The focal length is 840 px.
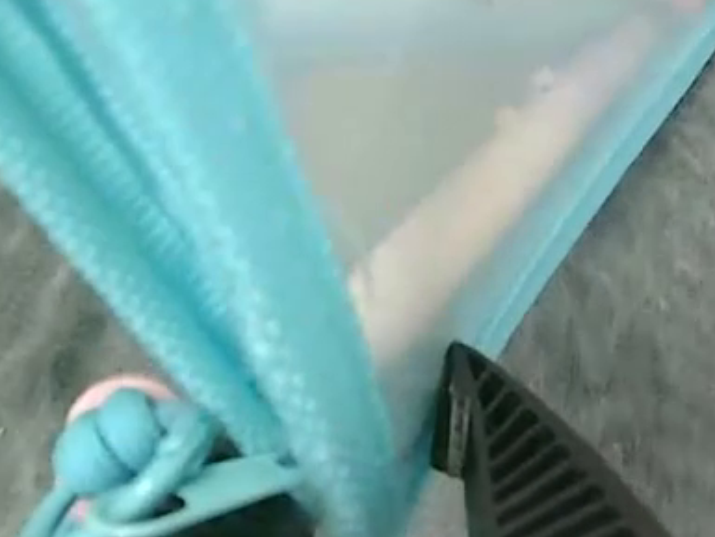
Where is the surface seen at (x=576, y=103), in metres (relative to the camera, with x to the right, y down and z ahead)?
(0.054, -0.041, 0.203)

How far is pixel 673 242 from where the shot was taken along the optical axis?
20.8 cm

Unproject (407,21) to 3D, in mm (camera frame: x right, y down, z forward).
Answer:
(12, -60, 202)

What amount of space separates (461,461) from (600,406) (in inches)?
3.68

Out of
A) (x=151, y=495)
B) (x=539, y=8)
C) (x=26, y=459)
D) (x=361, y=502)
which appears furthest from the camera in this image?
(x=539, y=8)

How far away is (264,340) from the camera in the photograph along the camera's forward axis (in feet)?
0.316

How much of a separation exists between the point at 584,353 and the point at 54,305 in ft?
0.400

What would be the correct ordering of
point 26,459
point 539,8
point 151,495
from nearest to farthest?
point 151,495
point 26,459
point 539,8

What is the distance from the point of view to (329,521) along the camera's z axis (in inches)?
4.42

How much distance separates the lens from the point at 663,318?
0.672 feet

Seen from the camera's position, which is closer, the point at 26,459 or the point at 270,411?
the point at 270,411

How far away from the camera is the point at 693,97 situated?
214mm

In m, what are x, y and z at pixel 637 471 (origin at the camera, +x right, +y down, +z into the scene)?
(0.068, 0.049, 0.198)

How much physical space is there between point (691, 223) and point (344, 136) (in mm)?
93

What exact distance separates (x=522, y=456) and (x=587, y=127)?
11.5 cm

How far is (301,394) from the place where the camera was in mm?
102

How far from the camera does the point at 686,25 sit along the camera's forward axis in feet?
0.697

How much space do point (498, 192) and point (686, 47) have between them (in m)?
0.068

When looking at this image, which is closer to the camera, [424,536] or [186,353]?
[186,353]

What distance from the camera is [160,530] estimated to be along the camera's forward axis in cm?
9.2

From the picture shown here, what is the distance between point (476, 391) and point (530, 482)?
2.2cm

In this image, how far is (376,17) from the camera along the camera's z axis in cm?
20.1
